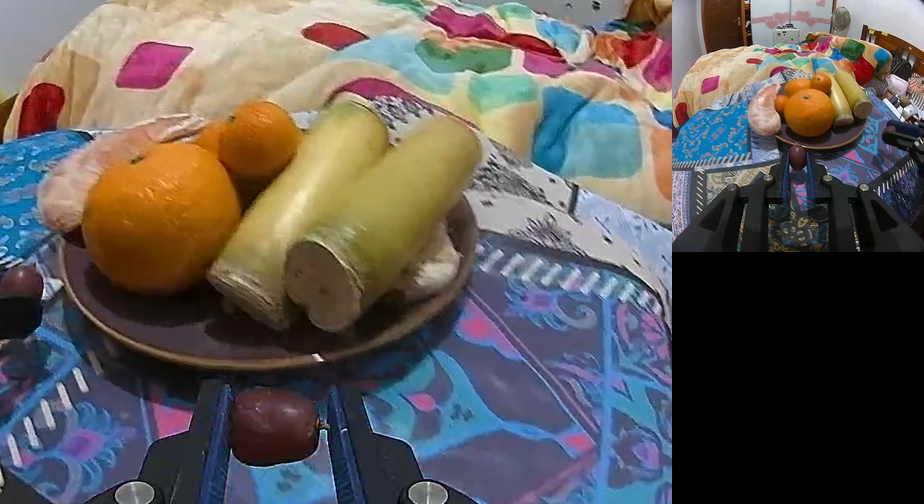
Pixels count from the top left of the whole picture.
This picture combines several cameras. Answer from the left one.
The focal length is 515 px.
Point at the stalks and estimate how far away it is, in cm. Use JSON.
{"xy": [372, 223], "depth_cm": 16.0}
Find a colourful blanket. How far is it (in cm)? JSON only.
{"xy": [621, 99], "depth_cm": 46.4}
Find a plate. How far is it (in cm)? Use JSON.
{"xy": [206, 343], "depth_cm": 18.8}
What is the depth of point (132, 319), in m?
0.197
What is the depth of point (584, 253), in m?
0.221
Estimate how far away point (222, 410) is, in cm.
10.8
